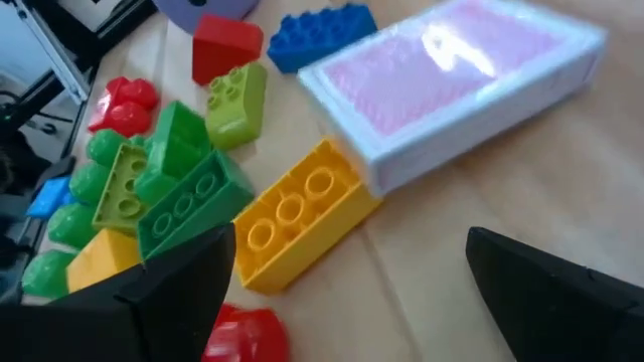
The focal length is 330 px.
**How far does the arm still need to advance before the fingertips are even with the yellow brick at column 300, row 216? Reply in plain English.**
Along where the gripper points, the separation between its tips and the yellow brick at column 300, row 216 is 2.1 cm.

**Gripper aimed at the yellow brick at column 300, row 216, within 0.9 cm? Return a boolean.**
False

